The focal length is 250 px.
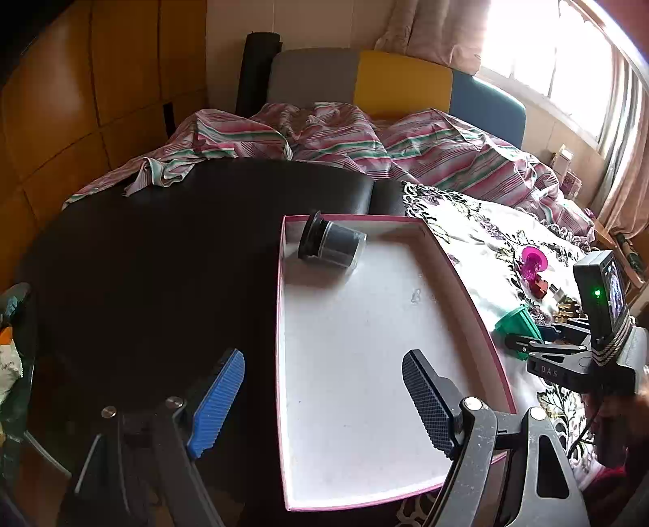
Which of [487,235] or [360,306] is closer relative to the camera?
[360,306]

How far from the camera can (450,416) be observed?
66 millimetres

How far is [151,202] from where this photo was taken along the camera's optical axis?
1.262 ft

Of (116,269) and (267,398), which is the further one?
(116,269)

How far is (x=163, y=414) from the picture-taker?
0.202ft

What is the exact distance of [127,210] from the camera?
0.371 metres

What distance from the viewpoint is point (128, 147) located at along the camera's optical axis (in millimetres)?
674

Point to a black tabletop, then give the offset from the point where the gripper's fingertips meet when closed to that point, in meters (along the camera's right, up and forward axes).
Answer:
(162,264), offset (-0.209, 0.060, 0.148)

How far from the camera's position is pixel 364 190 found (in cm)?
43.3

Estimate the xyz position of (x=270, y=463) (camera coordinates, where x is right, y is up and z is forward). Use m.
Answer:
(-0.039, -0.134, 0.148)

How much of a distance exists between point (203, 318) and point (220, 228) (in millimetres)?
154

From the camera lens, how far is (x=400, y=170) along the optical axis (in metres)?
0.596

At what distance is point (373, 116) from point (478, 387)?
94.4 cm

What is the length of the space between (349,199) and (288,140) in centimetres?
40.4

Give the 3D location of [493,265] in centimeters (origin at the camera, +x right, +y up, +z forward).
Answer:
(26.3, 2.8, 31.8)

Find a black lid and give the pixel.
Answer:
(311, 236)

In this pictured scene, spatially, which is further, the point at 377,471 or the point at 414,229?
the point at 414,229

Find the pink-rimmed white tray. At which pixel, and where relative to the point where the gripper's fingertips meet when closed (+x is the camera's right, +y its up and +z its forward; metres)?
(365, 365), offset (0.037, -0.035, 0.072)

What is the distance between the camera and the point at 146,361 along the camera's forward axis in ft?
0.626

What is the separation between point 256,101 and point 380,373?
115.6 cm
